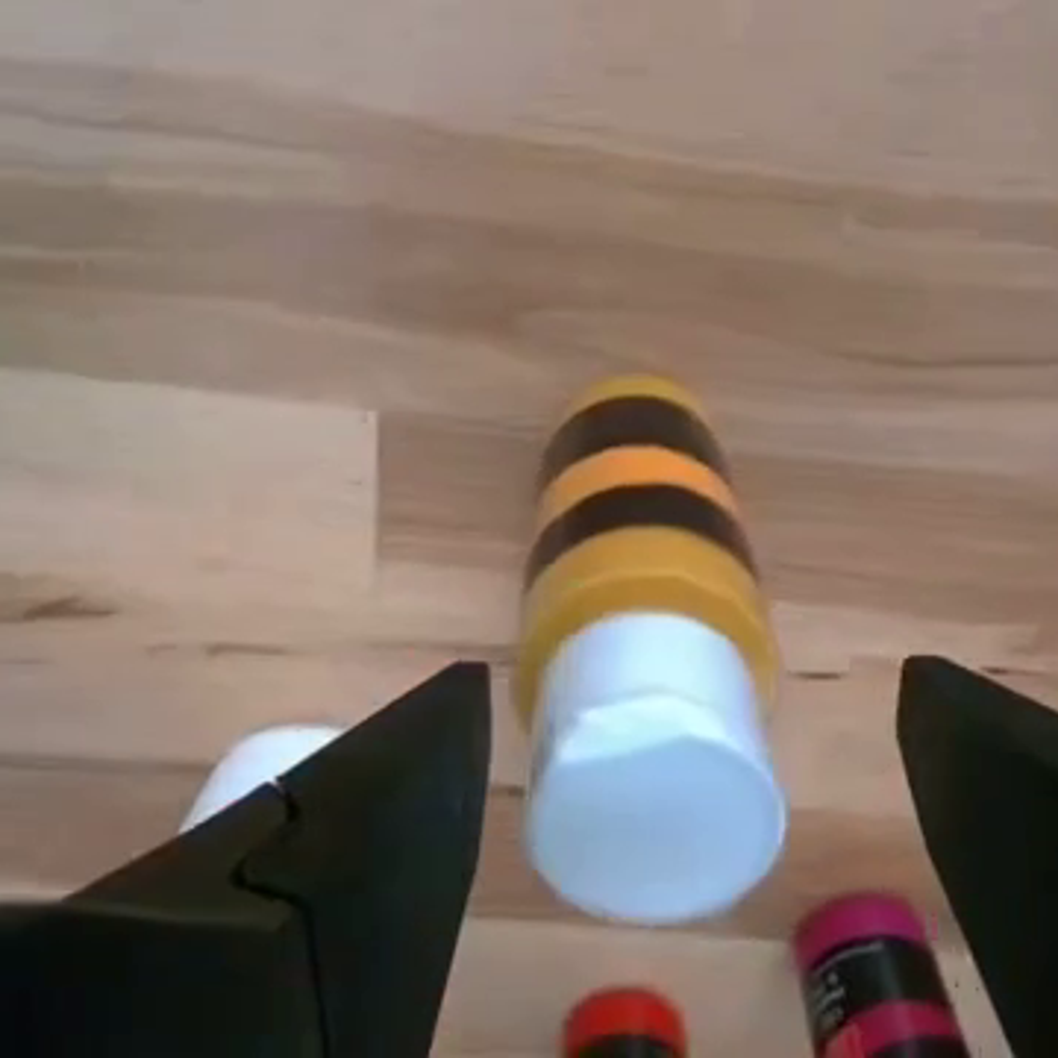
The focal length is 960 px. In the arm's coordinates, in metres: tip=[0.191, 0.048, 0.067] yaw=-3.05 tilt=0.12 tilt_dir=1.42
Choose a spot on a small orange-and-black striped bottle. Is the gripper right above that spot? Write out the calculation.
Small orange-and-black striped bottle: pixel (639, 630)
Where the gripper would land: (713, 691)
Gap right in the picture: about -0.009 m
Gap up in the picture: about 0.009 m
Picture right, in the arm's axes = (cos(yaw), sin(yaw)) = (cos(-3.05), sin(-3.05)) = (-0.996, -0.091)
Picture up, in the arm's axes = (-sin(yaw), cos(yaw)) = (0.091, -0.996)
Move = gap right * picture right + gap up * picture up = -0.009 * (-0.996, -0.091) + 0.009 * (0.091, -0.996) = (0.010, -0.008) m
Target = tip + move = (0.191, 0.048) + (0.010, -0.008) = (0.201, 0.040) m
Distance to move = sqrt(0.010^2 + (-0.008)^2) = 0.013 m
Lined up (within 0.02 m)? 0.013 < 0.02, so yes
